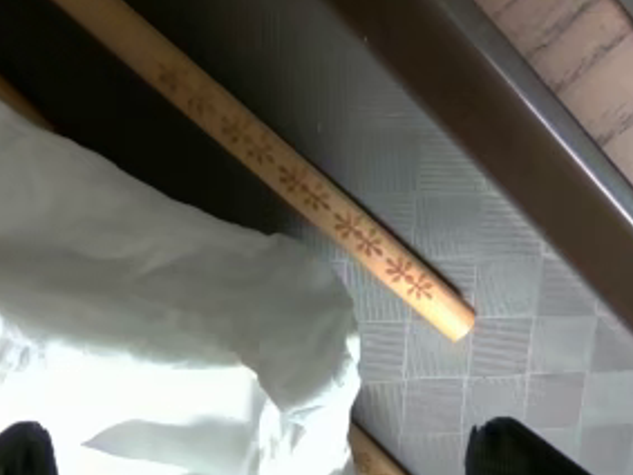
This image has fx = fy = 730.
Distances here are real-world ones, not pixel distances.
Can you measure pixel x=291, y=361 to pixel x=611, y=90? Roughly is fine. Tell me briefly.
Roughly 8 cm.
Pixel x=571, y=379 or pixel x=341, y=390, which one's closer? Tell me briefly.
Going with pixel x=341, y=390.
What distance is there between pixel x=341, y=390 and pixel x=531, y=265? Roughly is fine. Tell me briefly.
5 cm
